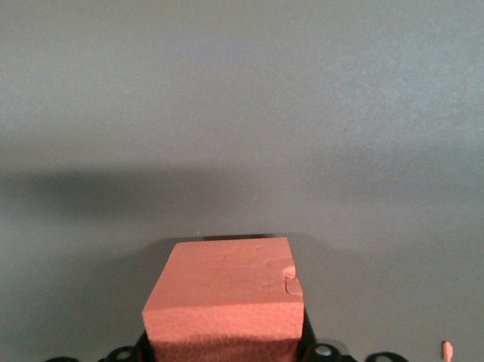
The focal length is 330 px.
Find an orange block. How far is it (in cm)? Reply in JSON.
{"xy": [224, 307], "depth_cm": 11.6}
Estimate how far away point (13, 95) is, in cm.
18.3
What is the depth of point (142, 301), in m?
0.201
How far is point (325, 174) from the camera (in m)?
0.185
